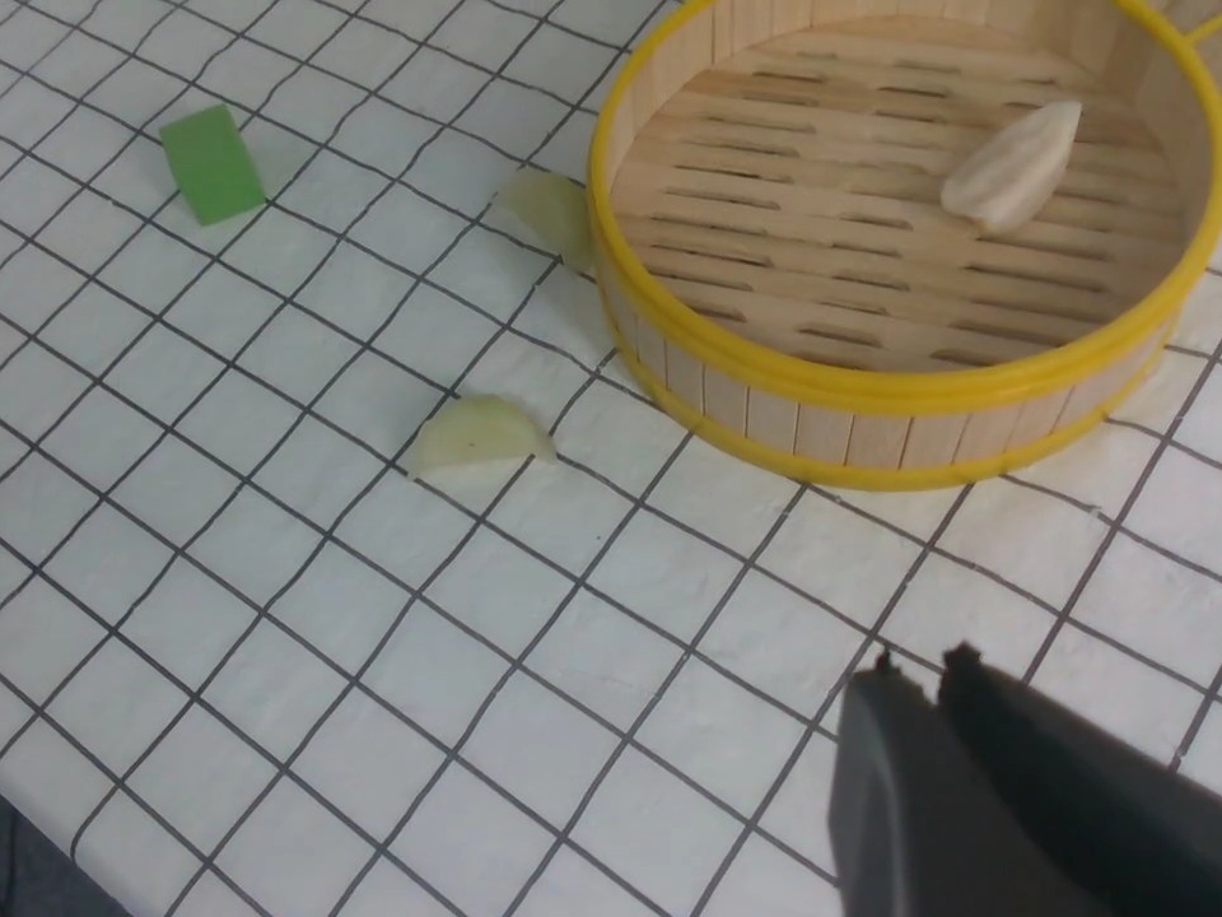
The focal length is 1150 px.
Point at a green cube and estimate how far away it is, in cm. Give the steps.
Location: (218, 180)
Opposite edges: (191, 114), (231, 215)
Span in pixels = √((231 - 191)² + (215 - 114)²) = 109 px
True span ≈ 5.1 cm
Depth = focal length · true span / span in pixels = 1150 · 5.1 / 109 = 53.8 cm
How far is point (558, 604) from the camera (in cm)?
43.3
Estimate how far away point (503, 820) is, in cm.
39.7
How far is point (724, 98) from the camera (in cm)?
49.6
